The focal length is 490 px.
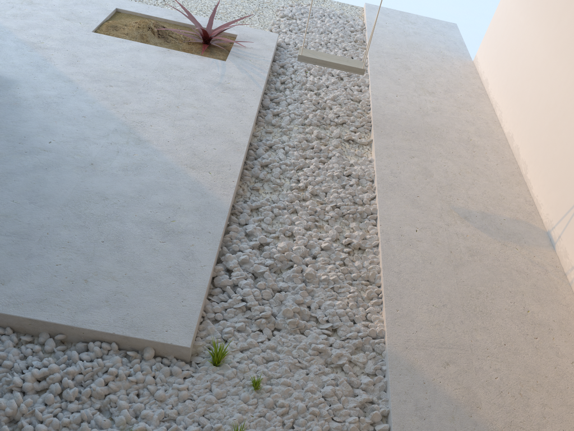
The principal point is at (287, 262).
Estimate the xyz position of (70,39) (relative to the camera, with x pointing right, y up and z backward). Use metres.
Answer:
(-1.56, 1.60, -3.56)

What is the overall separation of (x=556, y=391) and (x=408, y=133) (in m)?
2.10

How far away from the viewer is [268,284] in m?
2.34

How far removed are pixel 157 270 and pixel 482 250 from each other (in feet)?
5.90

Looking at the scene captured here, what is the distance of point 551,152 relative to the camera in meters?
3.18

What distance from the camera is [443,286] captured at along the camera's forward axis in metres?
2.54

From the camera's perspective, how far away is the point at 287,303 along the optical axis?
88.4 inches

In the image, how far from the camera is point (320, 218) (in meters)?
2.82

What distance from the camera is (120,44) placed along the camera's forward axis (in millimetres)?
3651

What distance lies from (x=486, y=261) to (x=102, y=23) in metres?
3.36

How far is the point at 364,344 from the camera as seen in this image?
2225mm

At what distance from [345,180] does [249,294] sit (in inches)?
46.9

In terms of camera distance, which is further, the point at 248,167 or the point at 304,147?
the point at 304,147

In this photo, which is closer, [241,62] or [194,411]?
[194,411]

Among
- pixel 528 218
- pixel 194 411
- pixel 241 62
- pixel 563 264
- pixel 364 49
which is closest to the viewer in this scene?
pixel 194 411

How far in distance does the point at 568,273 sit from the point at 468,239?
566mm

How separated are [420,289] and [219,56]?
8.29 ft

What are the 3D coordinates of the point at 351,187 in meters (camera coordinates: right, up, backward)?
(0.40, 0.46, -3.06)

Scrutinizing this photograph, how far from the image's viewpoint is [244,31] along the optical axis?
4.25 meters

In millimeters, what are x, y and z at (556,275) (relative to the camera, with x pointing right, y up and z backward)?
(1510, -72, -2768)

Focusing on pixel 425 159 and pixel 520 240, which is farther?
pixel 425 159

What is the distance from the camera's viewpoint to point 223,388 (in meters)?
1.93

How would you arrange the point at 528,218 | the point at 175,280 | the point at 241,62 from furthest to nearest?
1. the point at 241,62
2. the point at 528,218
3. the point at 175,280
